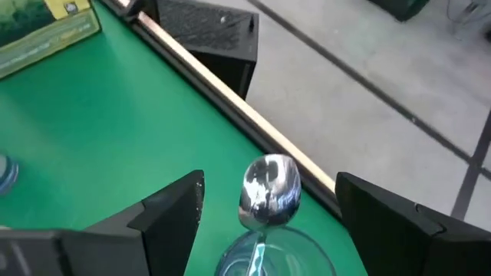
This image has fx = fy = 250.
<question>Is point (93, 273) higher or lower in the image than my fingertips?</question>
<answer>In the image, point (93, 273) appears lower than the fingertips.</answer>
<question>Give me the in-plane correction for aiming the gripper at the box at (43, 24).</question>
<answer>About 29.7 cm to the left and 8.6 cm up.</answer>
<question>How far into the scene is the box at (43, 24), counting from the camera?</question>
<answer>I'd estimate 34.6 cm.</answer>
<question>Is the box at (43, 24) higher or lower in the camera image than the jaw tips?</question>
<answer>In the camera image, the box at (43, 24) appears higher than the jaw tips.</answer>
